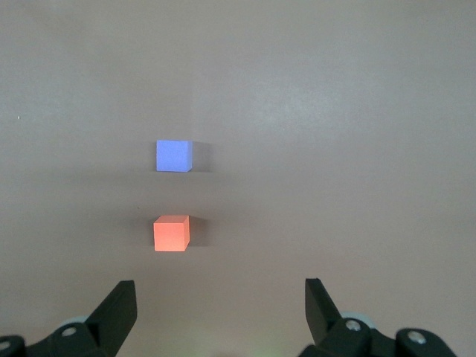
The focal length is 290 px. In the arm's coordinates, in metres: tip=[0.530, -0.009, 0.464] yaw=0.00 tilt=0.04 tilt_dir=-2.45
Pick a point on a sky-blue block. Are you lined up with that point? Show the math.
Sky-blue block: pixel (174, 154)
Where the gripper would land: (239, 176)
Error right in the picture ≈ -0.124 m
Error up in the picture ≈ 0.053 m
Picture right, in the arm's axes = (cos(yaw), sin(yaw)) = (cos(0.00), sin(0.00)) = (1.000, 0.000)
Picture up, in the arm's axes = (-sin(yaw), cos(yaw)) = (0.000, 1.000)
Move = error right * picture right + error up * picture up = -0.124 * (1.000, 0.000) + 0.053 * (0.000, 1.000) = (-0.124, 0.053) m
New position = tip + move = (0.530, -0.009) + (-0.124, 0.053) = (0.406, 0.044) m
Length of the move = sqrt((-0.124)^2 + 0.053^2) = 0.135 m
Lined up (within 0.02 m)? 0.135 >= 0.02, so no
